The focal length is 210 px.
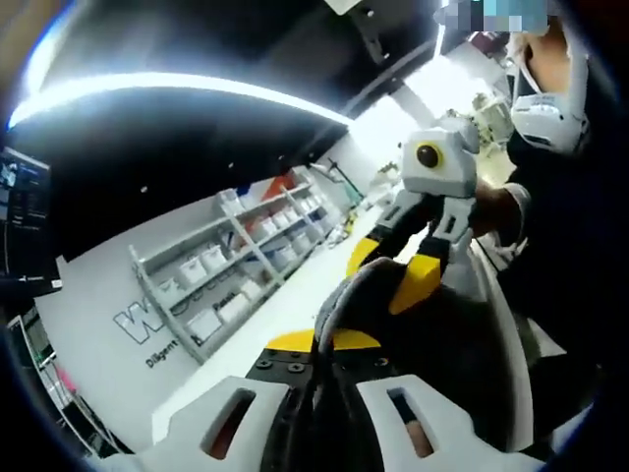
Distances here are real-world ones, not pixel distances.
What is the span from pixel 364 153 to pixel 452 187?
19.351 feet

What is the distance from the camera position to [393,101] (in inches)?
175.66

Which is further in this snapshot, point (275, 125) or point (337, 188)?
point (337, 188)

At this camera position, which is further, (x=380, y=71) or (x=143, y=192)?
(x=380, y=71)

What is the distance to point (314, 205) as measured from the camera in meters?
4.50

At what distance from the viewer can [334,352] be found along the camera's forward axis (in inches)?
3.14

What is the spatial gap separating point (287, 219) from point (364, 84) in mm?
3632

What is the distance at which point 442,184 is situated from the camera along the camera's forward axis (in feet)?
0.54

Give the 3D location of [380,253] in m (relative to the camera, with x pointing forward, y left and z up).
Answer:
(0.174, -0.054, -0.015)

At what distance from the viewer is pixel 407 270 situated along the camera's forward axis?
131 mm

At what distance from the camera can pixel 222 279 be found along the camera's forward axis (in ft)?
9.27

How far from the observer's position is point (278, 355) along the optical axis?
7.8cm

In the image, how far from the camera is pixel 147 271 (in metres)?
1.87

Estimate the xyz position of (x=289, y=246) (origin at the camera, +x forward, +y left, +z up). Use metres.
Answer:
(3.464, 0.485, -0.183)

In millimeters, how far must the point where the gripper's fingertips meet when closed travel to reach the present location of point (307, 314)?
497

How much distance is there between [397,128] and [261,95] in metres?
4.02

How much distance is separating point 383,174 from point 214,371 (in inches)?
130.99

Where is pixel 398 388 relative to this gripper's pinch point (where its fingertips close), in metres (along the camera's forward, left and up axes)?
(-0.074, -0.029, 0.001)

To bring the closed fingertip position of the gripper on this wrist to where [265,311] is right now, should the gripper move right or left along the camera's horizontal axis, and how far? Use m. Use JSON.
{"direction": "left", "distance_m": 0.286}

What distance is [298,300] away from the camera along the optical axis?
81.2 cm

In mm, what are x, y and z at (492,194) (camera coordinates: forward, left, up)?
(179, -207, 49)

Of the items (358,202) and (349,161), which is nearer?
(358,202)

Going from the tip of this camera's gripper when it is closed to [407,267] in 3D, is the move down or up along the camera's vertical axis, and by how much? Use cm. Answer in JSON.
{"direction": "up", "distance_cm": 2.8}

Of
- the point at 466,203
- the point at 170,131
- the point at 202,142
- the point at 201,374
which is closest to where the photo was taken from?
the point at 466,203

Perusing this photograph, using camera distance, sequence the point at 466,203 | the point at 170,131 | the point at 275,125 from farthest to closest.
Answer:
1. the point at 275,125
2. the point at 170,131
3. the point at 466,203

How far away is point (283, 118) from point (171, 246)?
2768 mm

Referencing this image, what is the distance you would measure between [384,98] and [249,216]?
4612 millimetres
